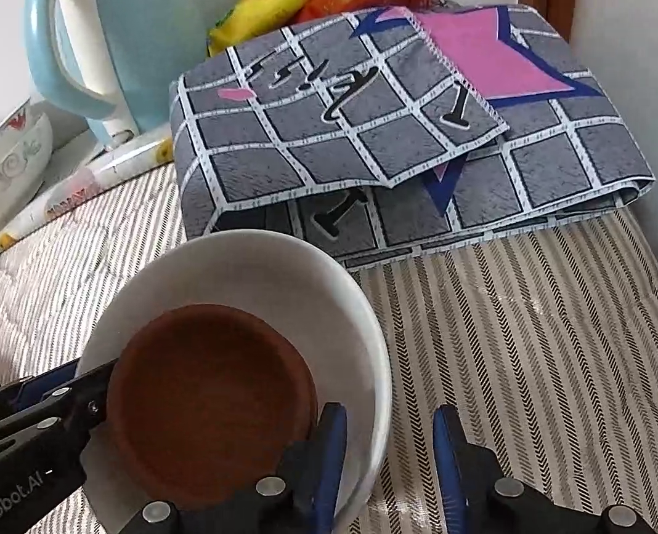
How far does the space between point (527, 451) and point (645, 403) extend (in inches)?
2.61

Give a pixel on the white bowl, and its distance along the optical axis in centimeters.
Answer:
(284, 282), 13.6 centimeters

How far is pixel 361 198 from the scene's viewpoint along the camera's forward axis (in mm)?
195

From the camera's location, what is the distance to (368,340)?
0.108m

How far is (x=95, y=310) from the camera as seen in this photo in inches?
8.74

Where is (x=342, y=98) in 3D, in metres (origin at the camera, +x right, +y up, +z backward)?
(0.005, 0.099, -0.206)

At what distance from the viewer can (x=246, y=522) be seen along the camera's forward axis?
6.0cm

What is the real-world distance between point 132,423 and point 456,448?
4.02 inches

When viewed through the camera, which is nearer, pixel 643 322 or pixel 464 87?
pixel 643 322

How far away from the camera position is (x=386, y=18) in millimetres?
199

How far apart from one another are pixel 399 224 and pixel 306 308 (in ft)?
0.265

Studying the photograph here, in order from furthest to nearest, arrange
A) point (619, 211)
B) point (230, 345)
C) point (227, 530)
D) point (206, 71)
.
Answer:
point (206, 71)
point (619, 211)
point (230, 345)
point (227, 530)

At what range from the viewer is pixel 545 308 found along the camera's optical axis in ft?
0.519

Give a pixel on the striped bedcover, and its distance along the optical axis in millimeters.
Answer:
(537,380), 139 millimeters

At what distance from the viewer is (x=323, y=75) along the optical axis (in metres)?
0.212

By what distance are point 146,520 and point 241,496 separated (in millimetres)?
22

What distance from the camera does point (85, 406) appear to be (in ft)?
0.354

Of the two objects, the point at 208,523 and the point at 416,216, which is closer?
the point at 208,523

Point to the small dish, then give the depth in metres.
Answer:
[211, 405], 0.118 metres

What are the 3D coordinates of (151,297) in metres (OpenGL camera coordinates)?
(-0.073, -0.010, -0.142)
